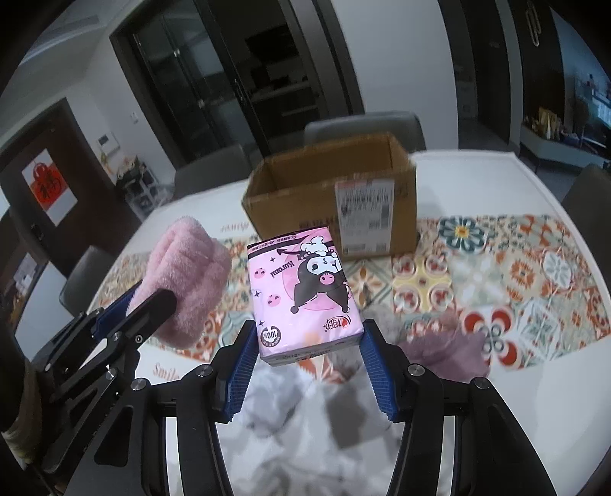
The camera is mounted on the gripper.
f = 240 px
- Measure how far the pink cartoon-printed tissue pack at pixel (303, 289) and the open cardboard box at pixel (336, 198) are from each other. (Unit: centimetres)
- 20 cm.
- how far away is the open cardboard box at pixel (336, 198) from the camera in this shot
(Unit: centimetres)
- 28 cm.
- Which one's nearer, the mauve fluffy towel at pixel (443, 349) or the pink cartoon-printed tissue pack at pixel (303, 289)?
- The pink cartoon-printed tissue pack.
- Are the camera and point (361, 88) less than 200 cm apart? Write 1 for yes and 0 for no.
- 1
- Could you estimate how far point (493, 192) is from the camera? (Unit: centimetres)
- 38 cm.
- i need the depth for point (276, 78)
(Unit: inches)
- 108 in.
